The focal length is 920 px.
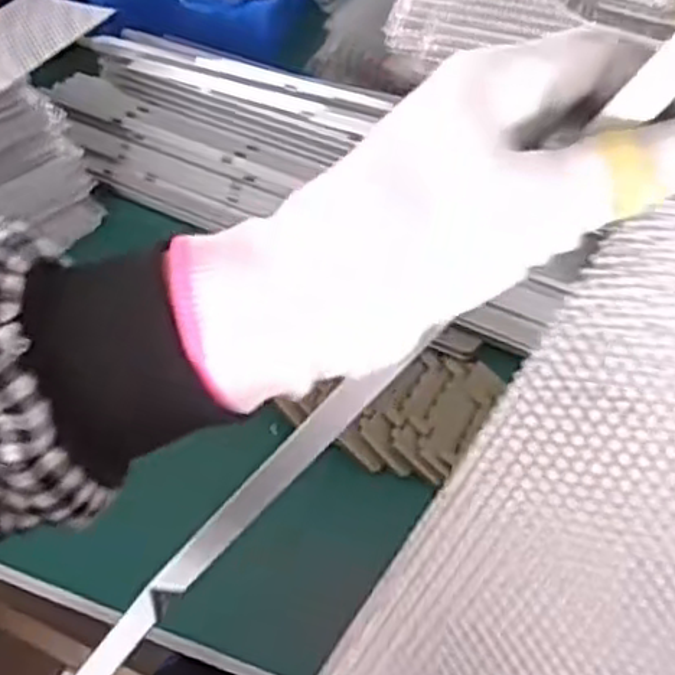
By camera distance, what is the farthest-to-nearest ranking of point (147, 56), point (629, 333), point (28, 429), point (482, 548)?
1. point (147, 56)
2. point (482, 548)
3. point (629, 333)
4. point (28, 429)

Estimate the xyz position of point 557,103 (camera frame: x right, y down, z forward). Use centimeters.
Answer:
(6.4, -6.8, 26.4)

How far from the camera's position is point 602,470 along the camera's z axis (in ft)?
1.00

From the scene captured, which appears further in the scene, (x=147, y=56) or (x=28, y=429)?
(x=147, y=56)

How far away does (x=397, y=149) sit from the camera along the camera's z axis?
0.792ft

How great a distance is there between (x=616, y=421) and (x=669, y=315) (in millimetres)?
38

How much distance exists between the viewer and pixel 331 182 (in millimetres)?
243

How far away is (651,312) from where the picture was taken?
28.6 centimetres

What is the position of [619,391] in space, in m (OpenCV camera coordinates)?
(0.088, 0.016, 0.296)

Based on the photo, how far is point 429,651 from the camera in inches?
13.94

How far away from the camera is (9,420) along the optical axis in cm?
23.0

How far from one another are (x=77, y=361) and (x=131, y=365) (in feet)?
0.07

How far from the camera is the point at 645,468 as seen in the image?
0.988ft

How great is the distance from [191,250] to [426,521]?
14.1 centimetres

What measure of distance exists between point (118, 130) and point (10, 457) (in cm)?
57.3

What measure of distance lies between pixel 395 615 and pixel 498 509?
0.208 feet

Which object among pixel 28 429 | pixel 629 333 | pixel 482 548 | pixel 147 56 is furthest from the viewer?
pixel 147 56

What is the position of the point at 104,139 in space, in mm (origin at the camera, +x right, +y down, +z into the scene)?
(-195, -166, 754)

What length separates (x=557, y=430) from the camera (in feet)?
1.00

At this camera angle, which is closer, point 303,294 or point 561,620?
point 303,294

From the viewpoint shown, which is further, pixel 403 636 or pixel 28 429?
pixel 403 636

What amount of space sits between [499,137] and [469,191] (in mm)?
19

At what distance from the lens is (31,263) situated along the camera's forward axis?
9.67 inches
